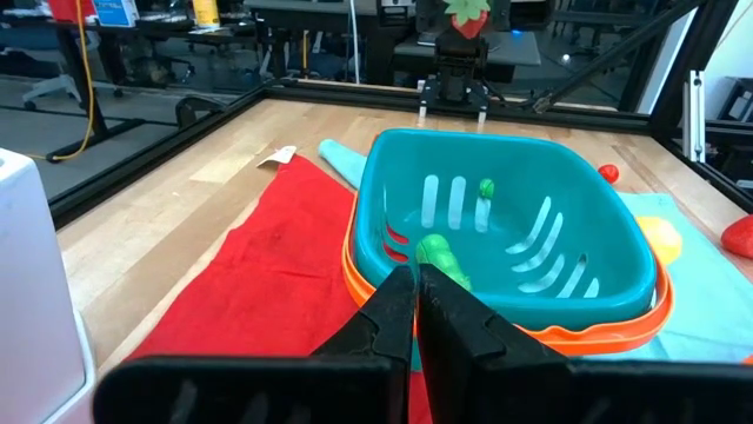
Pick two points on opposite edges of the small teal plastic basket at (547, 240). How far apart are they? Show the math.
True span ≈ 15.4 cm
Edge pixels: (358, 209), (650, 251)
Span in pixels = sqrt((650 - 358)^2 + (251 - 209)^2) = 295 px
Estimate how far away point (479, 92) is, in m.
0.697
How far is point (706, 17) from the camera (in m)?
0.567
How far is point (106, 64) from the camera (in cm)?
342.7
